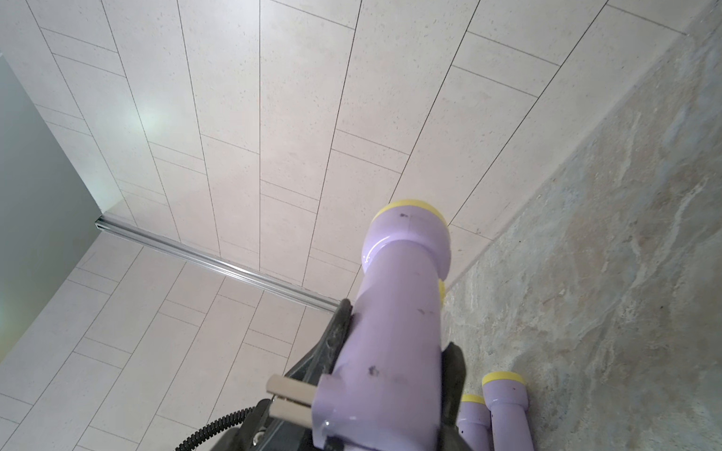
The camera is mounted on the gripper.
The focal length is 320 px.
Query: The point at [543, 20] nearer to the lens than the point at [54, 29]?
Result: yes
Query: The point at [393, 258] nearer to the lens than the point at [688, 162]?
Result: yes
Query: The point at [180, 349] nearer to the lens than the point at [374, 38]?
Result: no
